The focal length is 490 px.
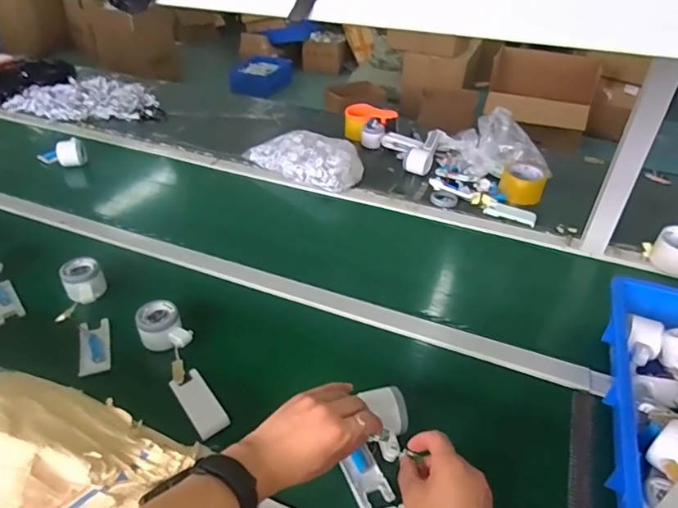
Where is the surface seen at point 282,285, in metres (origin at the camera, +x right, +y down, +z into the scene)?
(-0.098, 0.054, 0.837)

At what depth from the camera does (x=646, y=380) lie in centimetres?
63.7

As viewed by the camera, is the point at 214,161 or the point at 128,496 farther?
the point at 214,161

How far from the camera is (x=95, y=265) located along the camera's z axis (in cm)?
82.7

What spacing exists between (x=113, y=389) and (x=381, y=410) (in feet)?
1.285

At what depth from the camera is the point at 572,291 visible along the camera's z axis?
40.28 inches

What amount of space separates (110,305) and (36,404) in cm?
38.0

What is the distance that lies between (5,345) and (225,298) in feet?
1.123

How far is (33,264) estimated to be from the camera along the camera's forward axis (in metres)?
0.907

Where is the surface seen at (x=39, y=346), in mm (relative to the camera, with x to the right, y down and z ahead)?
(-447, 139, 725)

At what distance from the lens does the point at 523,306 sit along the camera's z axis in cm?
104.1

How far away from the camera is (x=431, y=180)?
3.759ft

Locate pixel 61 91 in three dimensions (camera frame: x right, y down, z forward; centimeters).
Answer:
(-89.3, -52.2, 155.9)

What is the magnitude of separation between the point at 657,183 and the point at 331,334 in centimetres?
99.9

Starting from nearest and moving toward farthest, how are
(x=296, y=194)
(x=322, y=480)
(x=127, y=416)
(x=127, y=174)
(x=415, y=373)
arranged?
1. (x=127, y=416)
2. (x=322, y=480)
3. (x=415, y=373)
4. (x=296, y=194)
5. (x=127, y=174)

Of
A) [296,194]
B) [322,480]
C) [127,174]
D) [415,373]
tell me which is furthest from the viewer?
[127,174]

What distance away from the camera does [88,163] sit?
128.3 centimetres

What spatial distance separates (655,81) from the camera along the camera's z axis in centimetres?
76.6

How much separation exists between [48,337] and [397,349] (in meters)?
0.536

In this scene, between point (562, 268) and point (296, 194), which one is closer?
point (562, 268)

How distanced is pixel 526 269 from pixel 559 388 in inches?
14.91

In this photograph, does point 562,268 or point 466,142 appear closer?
point 562,268

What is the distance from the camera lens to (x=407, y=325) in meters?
0.809
